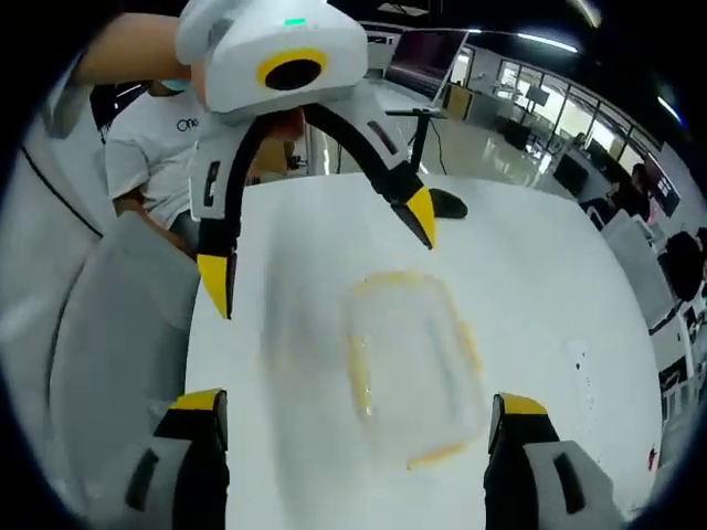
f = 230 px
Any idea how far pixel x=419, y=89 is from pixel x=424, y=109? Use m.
0.094 m.
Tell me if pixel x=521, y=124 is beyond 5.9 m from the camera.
No.
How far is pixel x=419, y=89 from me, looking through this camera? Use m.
0.421 m.
